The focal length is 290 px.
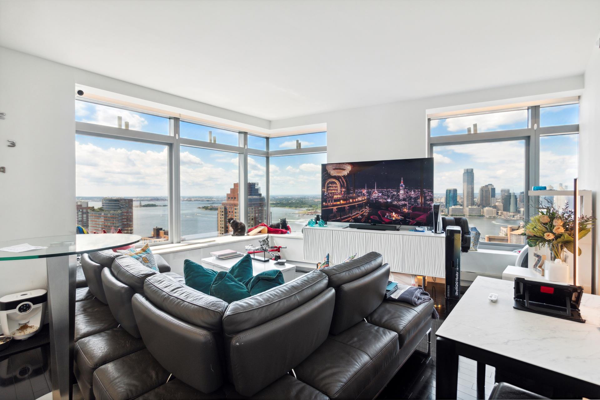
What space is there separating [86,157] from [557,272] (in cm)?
503

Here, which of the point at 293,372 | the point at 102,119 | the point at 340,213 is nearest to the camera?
the point at 293,372

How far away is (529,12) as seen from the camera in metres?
2.25

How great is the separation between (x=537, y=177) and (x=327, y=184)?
2979mm

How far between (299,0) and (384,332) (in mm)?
2382

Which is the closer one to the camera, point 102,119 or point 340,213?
point 102,119

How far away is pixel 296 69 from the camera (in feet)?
10.8

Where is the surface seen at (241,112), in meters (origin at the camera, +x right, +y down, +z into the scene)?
(-1.03, -1.53, 5.05)

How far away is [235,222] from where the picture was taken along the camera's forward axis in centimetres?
535

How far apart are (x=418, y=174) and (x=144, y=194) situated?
4.02 metres

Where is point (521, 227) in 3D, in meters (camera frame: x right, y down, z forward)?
(3.08, 0.39, 4.02)

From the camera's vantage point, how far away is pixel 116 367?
1502mm

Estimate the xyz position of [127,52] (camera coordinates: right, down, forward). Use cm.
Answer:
(-170, -145, 285)

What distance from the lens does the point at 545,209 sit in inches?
112

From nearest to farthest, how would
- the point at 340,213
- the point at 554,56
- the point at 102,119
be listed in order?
the point at 554,56, the point at 102,119, the point at 340,213

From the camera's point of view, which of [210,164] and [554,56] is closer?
[554,56]

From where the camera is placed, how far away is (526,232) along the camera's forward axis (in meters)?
2.48

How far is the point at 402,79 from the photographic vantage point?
358 centimetres

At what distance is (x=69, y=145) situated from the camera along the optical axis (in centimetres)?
316

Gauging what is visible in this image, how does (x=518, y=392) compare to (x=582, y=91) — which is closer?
(x=518, y=392)

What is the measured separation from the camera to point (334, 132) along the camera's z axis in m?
5.04

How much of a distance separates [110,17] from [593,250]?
4800 millimetres

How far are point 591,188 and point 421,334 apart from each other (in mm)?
2521
